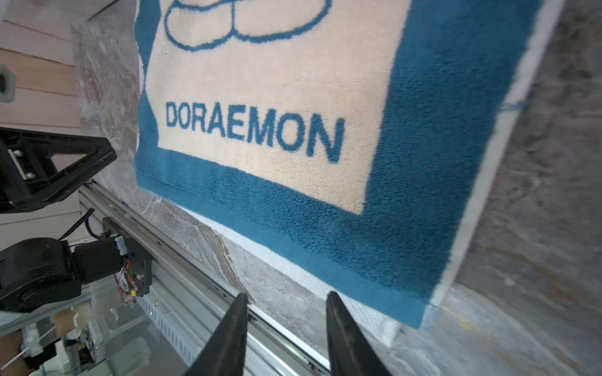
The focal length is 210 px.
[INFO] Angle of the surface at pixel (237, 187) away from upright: 89 degrees
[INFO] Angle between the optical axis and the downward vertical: 32 degrees
